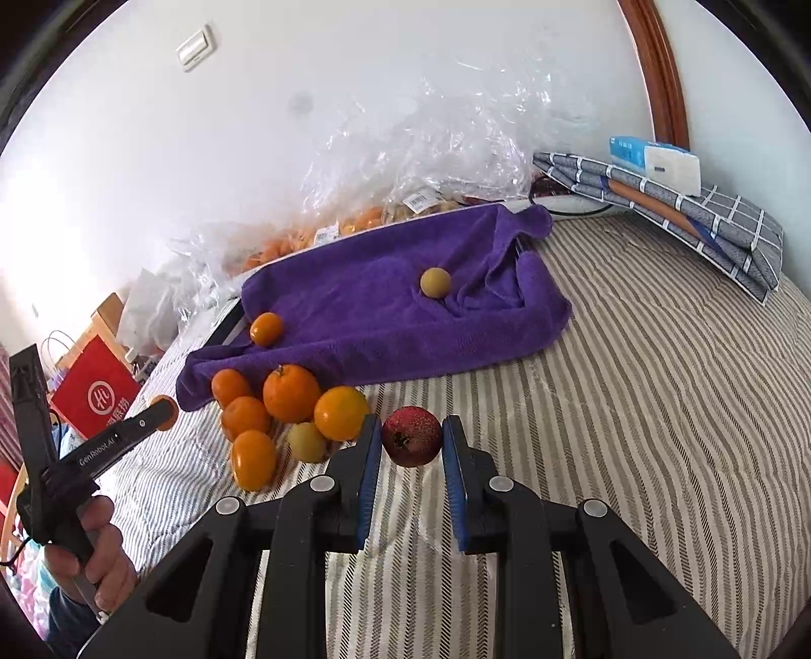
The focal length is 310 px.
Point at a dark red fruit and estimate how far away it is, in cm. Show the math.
Pixel: (412, 431)
Opposite edges: (407, 406), (417, 466)
Apparent size = sqrt((417 - 407)**2 + (466 - 406)**2) = 61 px
True size ~ 2.3 cm
Distance from the camera = focal length * true size / apparent size = 310 * 2.3 / 61 = 11.7 cm
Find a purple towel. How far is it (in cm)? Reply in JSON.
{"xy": [356, 314], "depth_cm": 28.8}
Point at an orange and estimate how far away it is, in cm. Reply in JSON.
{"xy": [342, 408], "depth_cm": 17.6}
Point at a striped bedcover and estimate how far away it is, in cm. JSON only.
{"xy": [668, 406], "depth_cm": 13.1}
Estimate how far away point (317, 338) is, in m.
0.28
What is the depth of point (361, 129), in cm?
41.7
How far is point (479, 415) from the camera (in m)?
0.17
